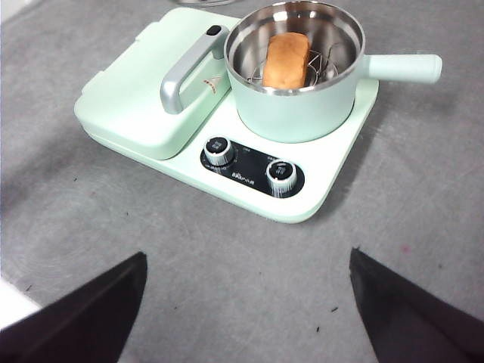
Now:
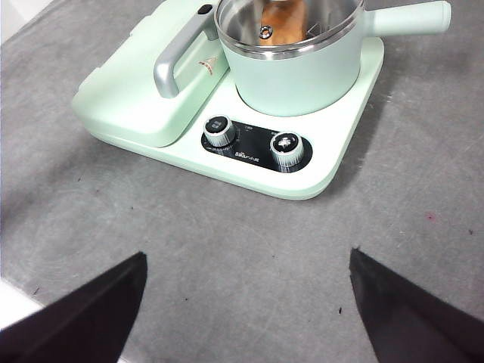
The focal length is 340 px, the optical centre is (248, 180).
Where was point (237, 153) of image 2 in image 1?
[233, 174]
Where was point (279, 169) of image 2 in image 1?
[272, 193]
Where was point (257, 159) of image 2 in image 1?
[252, 182]
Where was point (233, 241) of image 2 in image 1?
[223, 255]
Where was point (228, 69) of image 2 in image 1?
[230, 88]
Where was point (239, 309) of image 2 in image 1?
[225, 321]
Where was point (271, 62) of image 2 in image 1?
[272, 97]
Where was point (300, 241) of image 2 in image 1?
[286, 261]
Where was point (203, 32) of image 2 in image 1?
[210, 53]
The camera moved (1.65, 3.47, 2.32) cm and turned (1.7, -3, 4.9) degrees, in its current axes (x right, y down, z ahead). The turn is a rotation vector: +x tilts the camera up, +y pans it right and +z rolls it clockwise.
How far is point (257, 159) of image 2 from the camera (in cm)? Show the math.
Same point in image 1: (252, 182)
Lens distortion: small
Corrected for the turn = (252, 182) rotated by (-1.7, 3, -4.9) degrees = (270, 191)
Disparity in y = 191 - 159 = 32 px
Pixels from centre = 191 - 180 = 11 px
Depth = (focal length × move down - pixels from centre × move ahead) / disparity = (340 × 3.47 - 11 × 2.32) / 32 = (1179.8 - 25.52) / 32 = 1154.28 / 32 = 36.1 cm
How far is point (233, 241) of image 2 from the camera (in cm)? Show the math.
Same point in image 1: (223, 255)
Lens distortion: small
Corrected for the turn = (223, 255) rotated by (-1.7, 3, -4.9) degrees = (248, 267)
Disparity in y = 267 - 241 = 26 px
Pixels from centre = 267 - 180 = 87 px
Depth = (focal length × move down - pixels from centre × move ahead) / disparity = (340 × 3.47 - 87 × 2.32) / 26 = (1179.8 - 201.84) / 26 = 977.96 / 26 = 37.6 cm
